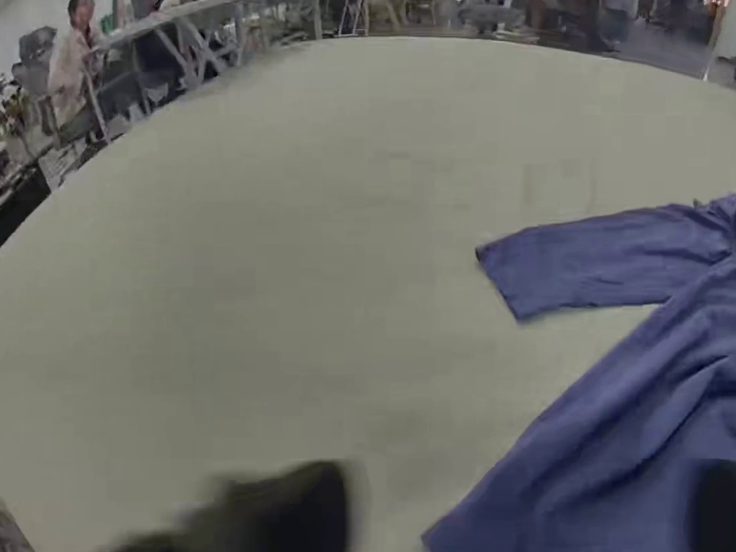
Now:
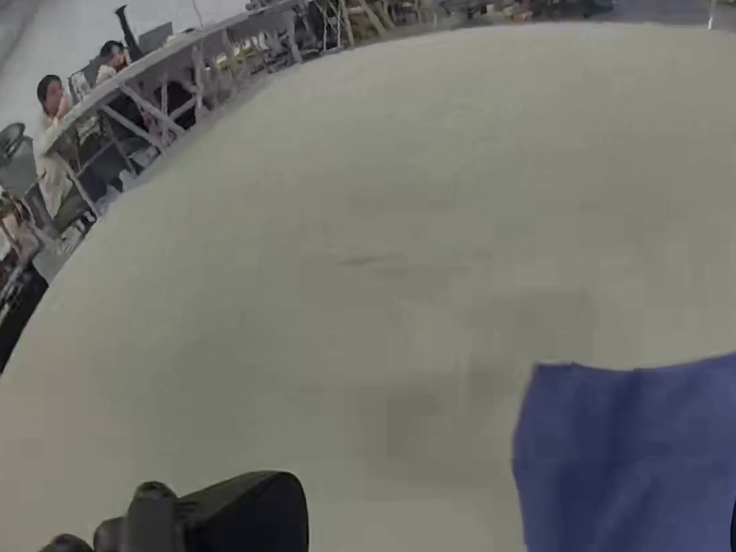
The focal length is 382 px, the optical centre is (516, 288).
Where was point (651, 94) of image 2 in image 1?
[604, 108]
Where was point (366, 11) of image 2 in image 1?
[386, 4]
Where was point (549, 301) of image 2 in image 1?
[508, 184]
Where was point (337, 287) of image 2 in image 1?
[385, 165]
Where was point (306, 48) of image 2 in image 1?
[325, 28]
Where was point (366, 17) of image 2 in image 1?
[385, 10]
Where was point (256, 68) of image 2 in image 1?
[274, 36]
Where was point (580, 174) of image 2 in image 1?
[539, 140]
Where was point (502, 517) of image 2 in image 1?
[469, 252]
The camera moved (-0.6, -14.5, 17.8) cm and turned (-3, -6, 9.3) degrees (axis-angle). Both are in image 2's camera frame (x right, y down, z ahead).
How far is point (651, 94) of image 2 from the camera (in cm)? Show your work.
Match in image 1: (604, 108)
Lens distortion: too large to triangulate
Depth ≈ 45.3 cm
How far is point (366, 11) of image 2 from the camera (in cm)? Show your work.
Match in image 1: (386, 4)
Lens distortion: too large to triangulate
Depth ≈ 337.5 cm
